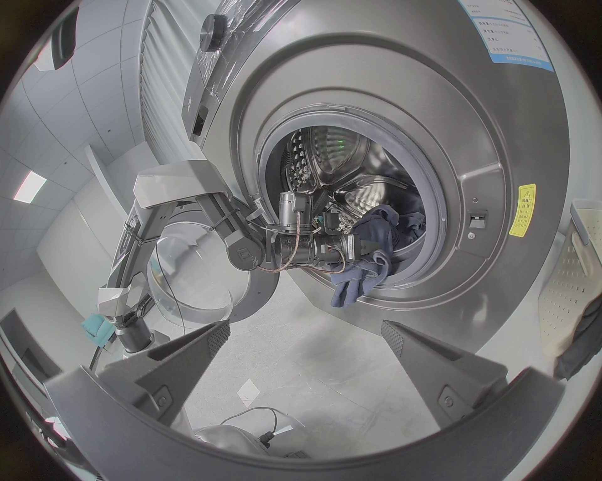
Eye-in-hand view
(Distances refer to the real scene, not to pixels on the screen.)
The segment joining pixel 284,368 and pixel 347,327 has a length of 11.4 inches.
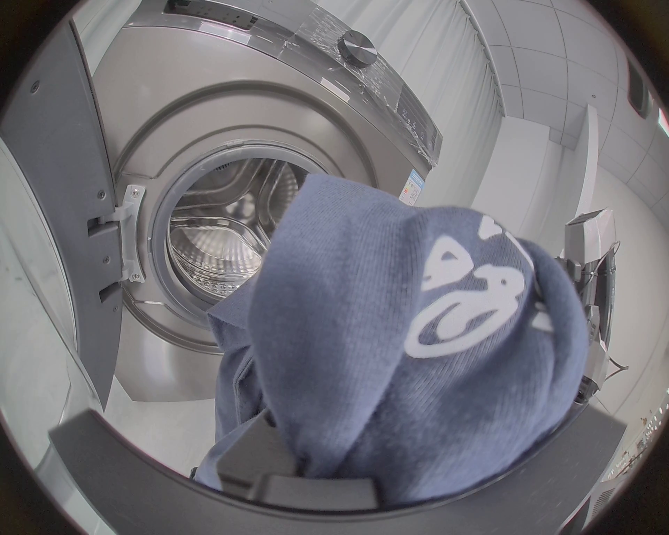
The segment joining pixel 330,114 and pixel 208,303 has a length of 14.7 inches.
